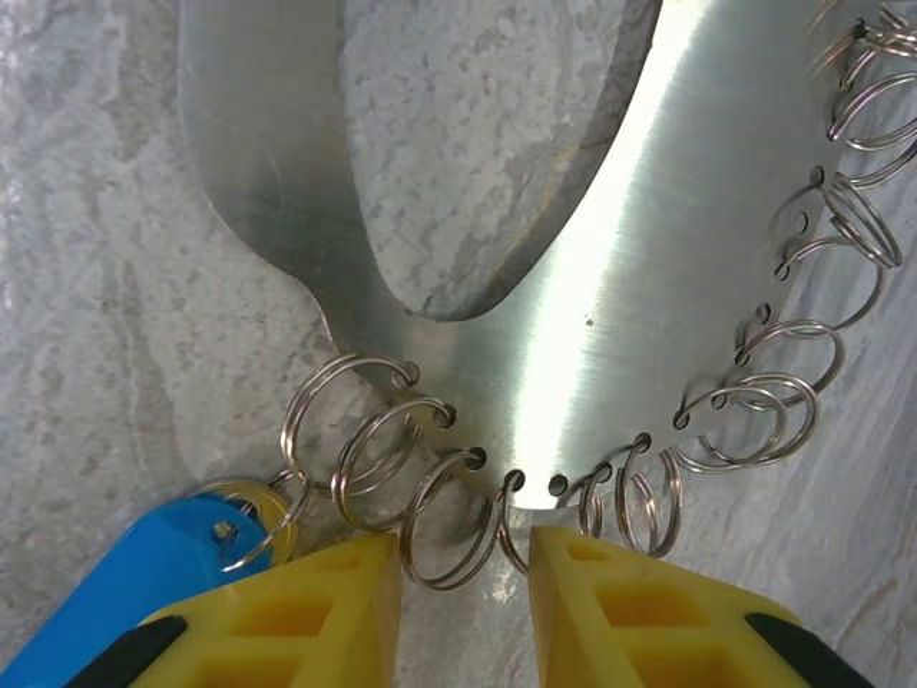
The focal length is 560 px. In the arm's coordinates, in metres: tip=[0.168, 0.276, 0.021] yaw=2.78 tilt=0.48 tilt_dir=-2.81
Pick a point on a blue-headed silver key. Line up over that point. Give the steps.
Blue-headed silver key: at (145, 575)
Spot straight below the gripper: (450, 536)
Offset right in the picture ≈ -0.047 m
Offset up in the picture ≈ 0.007 m (measured parallel to the ground, though from here the point appears below the landing spot)
Picture right, in the arm's axes = (cos(yaw), sin(yaw)) = (cos(2.78), sin(2.78)) = (-0.935, 0.354)
Picture up, in the arm's axes = (-sin(yaw), cos(yaw)) = (-0.354, -0.935)
Move = offset right · picture right + offset up · picture up = -0.047 · (-0.935, 0.354) + 0.007 · (-0.354, -0.935) = (0.041, -0.023) m
New position = tip + move = (0.168, 0.276) + (0.041, -0.023) = (0.209, 0.253) m
Distance to move = √(0.041² + (-0.023)²) = 0.047 m
Lined up before the move (within 0.02 m)? 0.047 ≥ 0.02, so no
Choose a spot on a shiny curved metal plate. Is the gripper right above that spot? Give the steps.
Shiny curved metal plate: at (688, 258)
Spot straight below the gripper: (450, 536)
Offset right in the picture ≈ 0.048 m
Offset up in the picture ≈ 0.048 m
Picture right, in the arm's axes = (cos(yaw), sin(yaw)) = (cos(2.78), sin(2.78)) = (-0.935, 0.354)
Picture up, in the arm's axes = (-sin(yaw), cos(yaw)) = (-0.354, -0.935)
Move = offset right · picture right + offset up · picture up = 0.048 · (-0.935, 0.354) + 0.048 · (-0.354, -0.935) = (-0.062, -0.028) m
New position = tip + move = (0.168, 0.276) + (-0.062, -0.028) = (0.106, 0.248) m
Distance to move = √((-0.062)² + (-0.028)²) = 0.068 m
Lined up (within 0.02 m)? 0.068 ≥ 0.02, so no
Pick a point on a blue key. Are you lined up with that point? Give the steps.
Blue key: at (116, 575)
Spot straight below the gripper: (450, 536)
Offset right in the picture ≈ -0.051 m
Offset up in the picture ≈ 0.007 m (measured parallel to the ground, though from here the point appears below the landing spot)
Picture right, in the arm's axes = (cos(yaw), sin(yaw)) = (cos(2.78), sin(2.78)) = (-0.935, 0.354)
Picture up, in the arm's axes = (-sin(yaw), cos(yaw)) = (-0.354, -0.935)
Move = offset right · picture right + offset up · picture up = -0.051 · (-0.935, 0.354) + 0.007 · (-0.354, -0.935) = (0.045, -0.025) m
New position = tip + move = (0.168, 0.276) + (0.045, -0.025) = (0.213, 0.251) m
Distance to move = √(0.045² + (-0.025)²) = 0.051 m
Lined up (within 0.02 m)? 0.051 ≥ 0.02, so no
